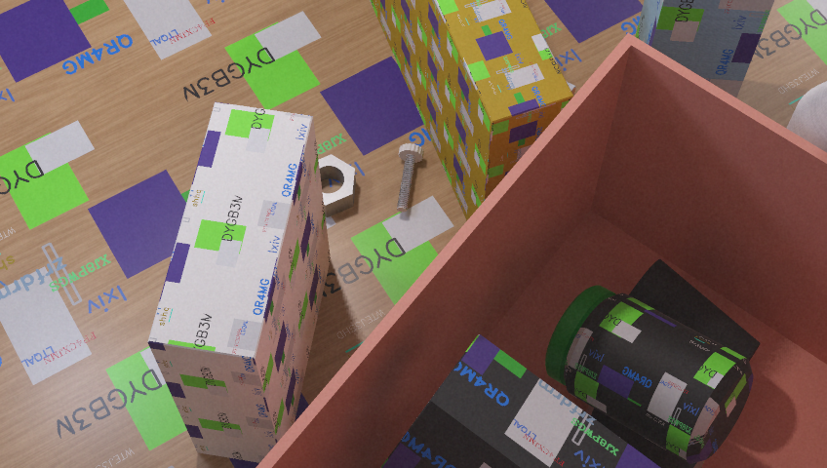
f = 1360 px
What is the depth value of the jar at column 649, row 372? [m] Roughly is fine. Answer in JSON.
Answer: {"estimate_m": 0.85}
The point at column 815, row 388 is how far from the camera? [m] Roughly is fine. Answer in JSON.
Answer: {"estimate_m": 0.97}
I need the actual distance from the jar at column 649, row 372 to the point at column 493, row 73, not the on-screen one. [m] Roughly is fine. Answer in JSON.
Answer: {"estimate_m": 0.22}
From this vantage point, how far off is the bolt at column 410, row 160? [m] Roughly is fine. Answer in JSON.
Answer: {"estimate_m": 1.04}
